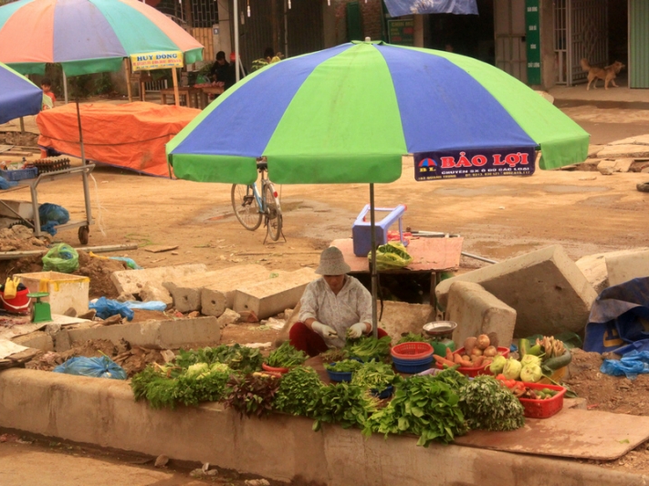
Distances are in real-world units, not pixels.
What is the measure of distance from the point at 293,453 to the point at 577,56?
76.2 feet

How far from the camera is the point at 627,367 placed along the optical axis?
689 centimetres

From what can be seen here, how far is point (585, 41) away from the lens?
26491 mm

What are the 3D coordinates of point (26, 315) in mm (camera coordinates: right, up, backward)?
(-2728, -668, -8306)

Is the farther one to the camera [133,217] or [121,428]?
[133,217]

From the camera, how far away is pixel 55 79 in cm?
3142

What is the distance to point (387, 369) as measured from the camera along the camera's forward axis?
5.67 m

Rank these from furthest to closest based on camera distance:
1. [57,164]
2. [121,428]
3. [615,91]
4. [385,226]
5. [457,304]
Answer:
[615,91] > [57,164] > [385,226] > [457,304] > [121,428]

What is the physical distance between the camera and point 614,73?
25469mm

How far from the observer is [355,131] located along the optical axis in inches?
195

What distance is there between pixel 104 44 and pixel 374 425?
25.9 ft

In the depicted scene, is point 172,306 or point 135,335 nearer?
point 135,335

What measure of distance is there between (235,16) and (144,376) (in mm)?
12346

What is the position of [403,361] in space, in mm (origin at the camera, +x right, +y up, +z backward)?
(512, -765, -5826)

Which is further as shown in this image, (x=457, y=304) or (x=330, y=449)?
(x=457, y=304)

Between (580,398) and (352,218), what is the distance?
8.36 m

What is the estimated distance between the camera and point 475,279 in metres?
8.06

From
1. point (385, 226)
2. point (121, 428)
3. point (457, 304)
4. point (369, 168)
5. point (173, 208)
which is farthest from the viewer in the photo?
point (173, 208)

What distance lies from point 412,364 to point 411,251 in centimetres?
321

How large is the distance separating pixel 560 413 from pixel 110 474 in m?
2.84

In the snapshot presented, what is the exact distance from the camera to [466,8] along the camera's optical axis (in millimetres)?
23084

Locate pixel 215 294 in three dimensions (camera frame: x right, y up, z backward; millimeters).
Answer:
(-1147, -550, -9576)

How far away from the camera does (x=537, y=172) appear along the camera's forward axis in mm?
16705
